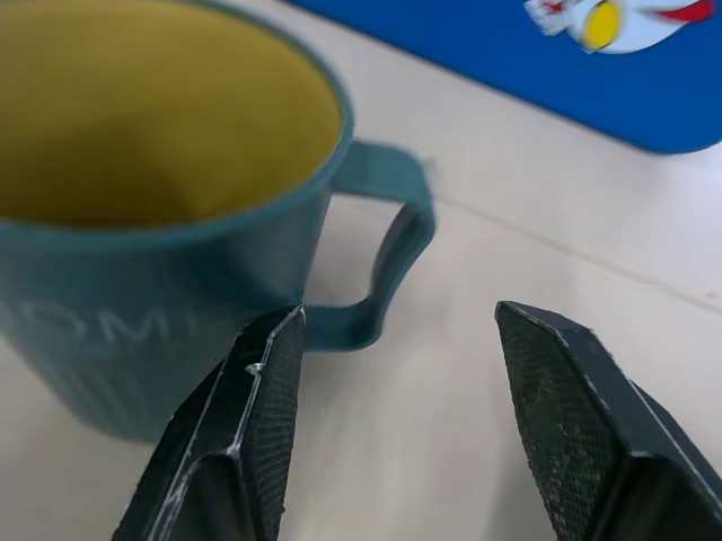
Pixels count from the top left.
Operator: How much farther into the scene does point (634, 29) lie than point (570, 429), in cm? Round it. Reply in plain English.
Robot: Behind point (570, 429), at a greater camera distance, sits point (634, 29), by 17 centimetres.
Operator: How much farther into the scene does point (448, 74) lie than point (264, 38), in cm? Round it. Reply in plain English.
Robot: Behind point (264, 38), at a greater camera distance, sits point (448, 74), by 19 centimetres.
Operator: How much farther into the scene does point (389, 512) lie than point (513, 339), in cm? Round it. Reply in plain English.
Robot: Behind point (513, 339), at a greater camera distance, sits point (389, 512), by 3 centimetres.
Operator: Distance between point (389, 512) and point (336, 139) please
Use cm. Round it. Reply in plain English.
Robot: Measured in 3D, the distance from point (389, 512) to point (336, 139) is 10 centimetres.
